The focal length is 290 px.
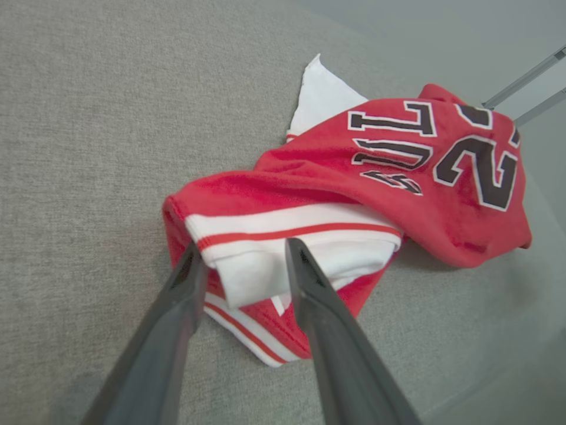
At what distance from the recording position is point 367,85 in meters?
0.332

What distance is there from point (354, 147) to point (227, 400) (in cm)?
15.2

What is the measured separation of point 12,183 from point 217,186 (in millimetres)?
90

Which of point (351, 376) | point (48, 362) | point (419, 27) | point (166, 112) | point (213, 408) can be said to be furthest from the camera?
point (419, 27)

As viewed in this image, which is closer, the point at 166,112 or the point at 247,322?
the point at 247,322

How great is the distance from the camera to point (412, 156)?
0.202 meters

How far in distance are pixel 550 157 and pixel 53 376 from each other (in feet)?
4.334

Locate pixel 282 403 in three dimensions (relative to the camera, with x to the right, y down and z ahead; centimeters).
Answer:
(0.0, 9.6, 14.8)

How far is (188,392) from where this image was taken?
12.6 centimetres

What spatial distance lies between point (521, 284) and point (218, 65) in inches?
14.46

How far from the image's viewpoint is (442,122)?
207 millimetres

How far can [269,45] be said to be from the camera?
0.862 ft

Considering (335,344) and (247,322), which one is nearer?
(335,344)

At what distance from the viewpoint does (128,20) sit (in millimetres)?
188

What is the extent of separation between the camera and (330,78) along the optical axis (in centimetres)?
27.9

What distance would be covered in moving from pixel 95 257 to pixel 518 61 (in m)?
1.286

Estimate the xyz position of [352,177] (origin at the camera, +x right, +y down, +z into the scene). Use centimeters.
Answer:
(3.8, -1.9, 16.7)

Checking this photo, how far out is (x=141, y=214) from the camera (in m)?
0.138

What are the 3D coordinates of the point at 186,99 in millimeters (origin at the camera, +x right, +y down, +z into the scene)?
(-62, -73, 181)

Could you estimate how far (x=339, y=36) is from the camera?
1.233 ft

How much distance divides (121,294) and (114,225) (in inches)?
1.27

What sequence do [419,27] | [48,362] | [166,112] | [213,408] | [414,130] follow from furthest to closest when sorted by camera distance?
[419,27]
[414,130]
[166,112]
[213,408]
[48,362]

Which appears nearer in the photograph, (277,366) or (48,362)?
(48,362)
